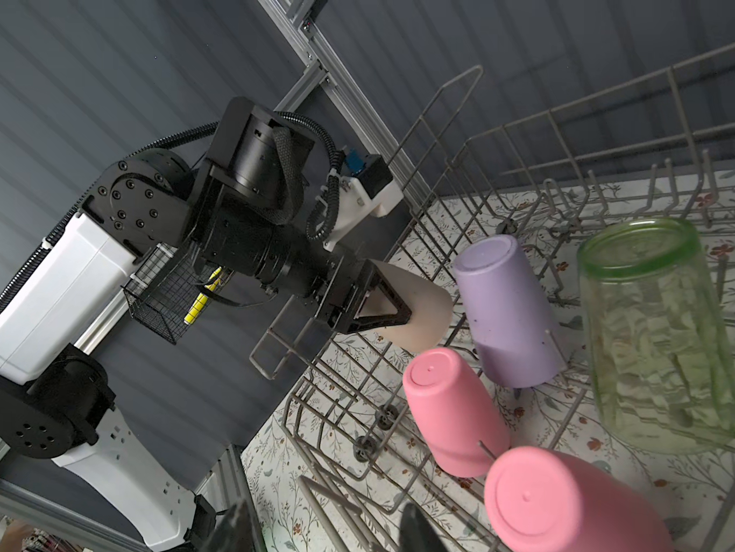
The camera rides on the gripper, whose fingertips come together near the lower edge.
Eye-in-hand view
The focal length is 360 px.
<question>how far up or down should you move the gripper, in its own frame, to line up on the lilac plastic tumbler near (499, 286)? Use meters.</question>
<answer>For the arm to point straight at the lilac plastic tumbler near (499, 286), its up/down shift in the end effector's frame is 0.032 meters down.</answer>
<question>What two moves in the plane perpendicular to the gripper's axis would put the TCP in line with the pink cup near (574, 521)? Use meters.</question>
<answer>To line the gripper up with the pink cup near (574, 521) in its own frame, it should move 0.131 meters right and 0.089 meters down.</answer>
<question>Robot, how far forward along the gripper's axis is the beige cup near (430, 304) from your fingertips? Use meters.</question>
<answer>0.278 meters or so.</answer>
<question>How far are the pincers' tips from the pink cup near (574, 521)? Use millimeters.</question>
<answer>The pink cup near (574, 521) is 172 millimeters away.</answer>
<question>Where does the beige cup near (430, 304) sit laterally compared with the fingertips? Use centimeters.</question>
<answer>Roughly 10.4 centimeters right for the beige cup near (430, 304).</answer>
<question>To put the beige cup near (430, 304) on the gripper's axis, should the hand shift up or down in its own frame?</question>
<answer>In the tool frame, the vertical direction toward the beige cup near (430, 304) is down.</answer>
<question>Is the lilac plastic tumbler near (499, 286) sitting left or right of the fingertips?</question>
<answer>From what I can see, right.</answer>
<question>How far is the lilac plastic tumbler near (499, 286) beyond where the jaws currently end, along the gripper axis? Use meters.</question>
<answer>Estimated 0.237 meters.</answer>
